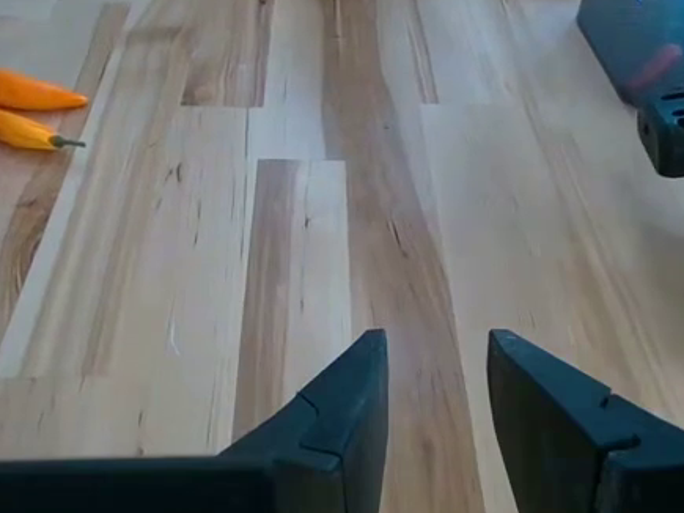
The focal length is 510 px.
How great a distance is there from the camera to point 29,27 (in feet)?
1.054

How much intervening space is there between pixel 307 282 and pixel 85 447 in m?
0.099

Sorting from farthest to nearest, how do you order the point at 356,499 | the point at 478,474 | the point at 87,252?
1. the point at 87,252
2. the point at 478,474
3. the point at 356,499

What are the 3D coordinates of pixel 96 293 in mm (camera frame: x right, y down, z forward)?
(-98, 15, 218)

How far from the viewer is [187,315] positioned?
213 mm

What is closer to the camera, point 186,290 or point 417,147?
point 186,290

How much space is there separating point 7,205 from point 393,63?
0.713ft

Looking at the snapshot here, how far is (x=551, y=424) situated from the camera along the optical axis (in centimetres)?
7.0

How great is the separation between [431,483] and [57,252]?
18.0 cm

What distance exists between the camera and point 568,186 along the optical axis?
26.0 centimetres

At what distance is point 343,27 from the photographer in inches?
13.26

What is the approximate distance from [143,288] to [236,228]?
0.047 metres

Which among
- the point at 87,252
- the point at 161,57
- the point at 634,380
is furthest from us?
the point at 161,57

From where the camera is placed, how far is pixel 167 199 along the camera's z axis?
248mm

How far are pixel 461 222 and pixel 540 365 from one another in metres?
0.168

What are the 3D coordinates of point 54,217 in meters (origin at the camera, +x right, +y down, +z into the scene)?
(-0.126, -0.017, 0.240)

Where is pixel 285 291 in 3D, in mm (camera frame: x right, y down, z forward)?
(-23, 15, 220)

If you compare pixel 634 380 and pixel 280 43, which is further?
pixel 280 43

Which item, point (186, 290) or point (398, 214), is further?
point (398, 214)

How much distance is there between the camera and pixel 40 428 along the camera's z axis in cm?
18.7

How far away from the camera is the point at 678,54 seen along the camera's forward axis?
264 millimetres

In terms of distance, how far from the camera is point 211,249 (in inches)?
9.12

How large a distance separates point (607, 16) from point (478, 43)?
84 millimetres
